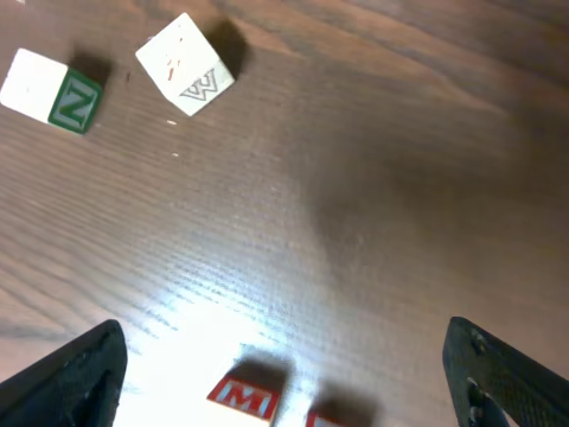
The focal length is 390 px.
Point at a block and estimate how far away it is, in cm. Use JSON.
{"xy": [184, 67], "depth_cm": 17.6}
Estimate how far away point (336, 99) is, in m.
0.194
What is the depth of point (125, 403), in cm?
20.3
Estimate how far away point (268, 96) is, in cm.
20.0
